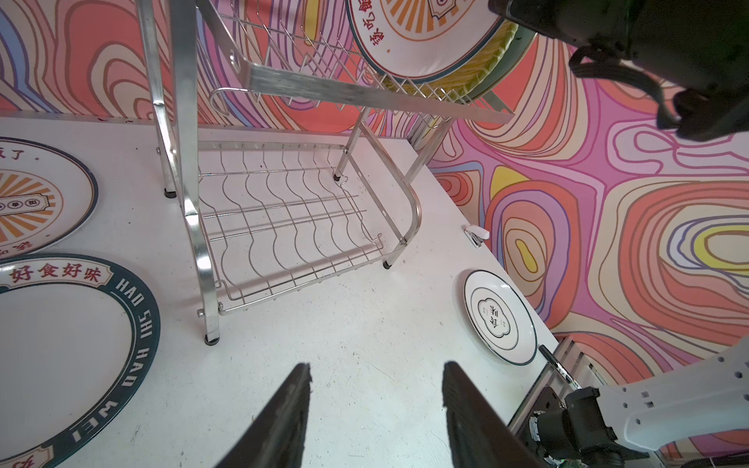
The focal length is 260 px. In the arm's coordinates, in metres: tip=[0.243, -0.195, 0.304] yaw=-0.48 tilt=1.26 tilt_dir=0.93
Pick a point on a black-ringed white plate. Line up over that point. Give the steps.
Black-ringed white plate: pixel (79, 309)
Where the gripper would land: (251, 459)
Offset right in the picture ≈ -0.212 m
Offset up in the picture ≈ 0.113 m
Picture right, in the arm's axes = (cos(yaw), sin(yaw)) = (cos(-0.48), sin(-0.48)) = (0.887, -0.462)
Picture up, in the arm's axes = (-sin(yaw), cos(yaw)) = (0.462, 0.887)
Move = offset right × picture right + offset up × picture up = -0.212 × (0.887, -0.462) + 0.113 × (0.462, 0.887) = (-0.136, 0.198) m
Target = tip + move = (0.243, -0.195) + (-0.136, 0.198) = (0.107, 0.003) m
Length of the move = √((-0.136)² + 0.198²) = 0.240 m
Already lined up (within 0.02 m)? 0.240 ≥ 0.02, so no
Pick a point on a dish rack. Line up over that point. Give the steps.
Dish rack: pixel (271, 205)
Where the gripper would land: (251, 459)
Offset right in the picture ≈ -0.069 m, ignoring height (the point only appears right of the landing spot because of the viewpoint)
Offset up in the picture ≈ 0.337 m
Picture right, in the arm's axes = (cos(yaw), sin(yaw)) = (cos(-0.48), sin(-0.48)) = (0.887, -0.462)
Picture up, in the arm's axes = (-sin(yaw), cos(yaw)) = (0.462, 0.887)
Move = offset right × picture right + offset up × picture up = -0.069 × (0.887, -0.462) + 0.337 × (0.462, 0.887) = (0.094, 0.331) m
Target = tip + move = (0.243, -0.195) + (0.094, 0.331) = (0.337, 0.136) m
Length of the move = √(0.094² + 0.331²) = 0.344 m
Already lined up (within 0.02 m)? 0.344 ≥ 0.02, so no
